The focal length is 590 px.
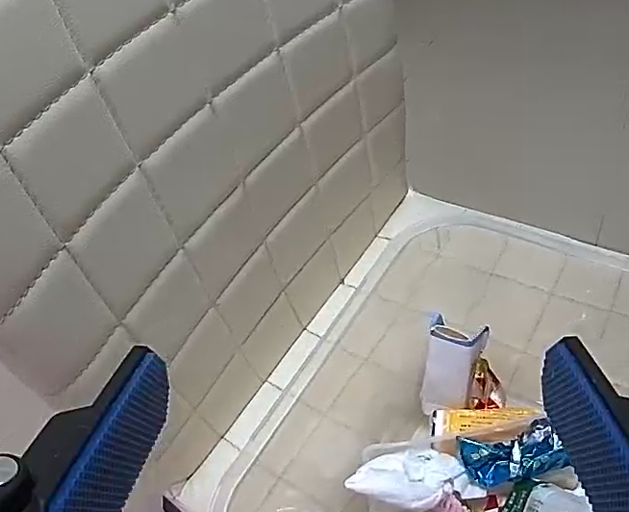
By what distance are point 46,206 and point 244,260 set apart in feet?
0.583

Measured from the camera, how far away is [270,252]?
17.87 inches

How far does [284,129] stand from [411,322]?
194 millimetres

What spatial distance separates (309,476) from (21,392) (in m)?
0.887

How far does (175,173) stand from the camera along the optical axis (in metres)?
0.345

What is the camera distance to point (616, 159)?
3.915 ft

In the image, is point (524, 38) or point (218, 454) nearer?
point (218, 454)

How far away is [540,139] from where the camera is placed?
4.188 feet

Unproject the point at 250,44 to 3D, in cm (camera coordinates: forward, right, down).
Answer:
(35.7, -4.2, -13.3)

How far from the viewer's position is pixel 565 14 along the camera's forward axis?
5.207ft

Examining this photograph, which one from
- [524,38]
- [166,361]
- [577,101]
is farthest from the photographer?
[524,38]

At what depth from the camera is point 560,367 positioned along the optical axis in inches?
4.28

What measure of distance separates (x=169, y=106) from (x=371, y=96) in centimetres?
20.4

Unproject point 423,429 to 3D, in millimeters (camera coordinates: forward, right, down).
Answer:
(453, 85, 140)

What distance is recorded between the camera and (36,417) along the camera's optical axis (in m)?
1.055

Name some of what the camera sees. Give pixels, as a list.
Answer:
- clear plastic bin [503, 498]

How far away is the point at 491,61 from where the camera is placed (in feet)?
4.894

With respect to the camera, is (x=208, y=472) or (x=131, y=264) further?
(x=208, y=472)
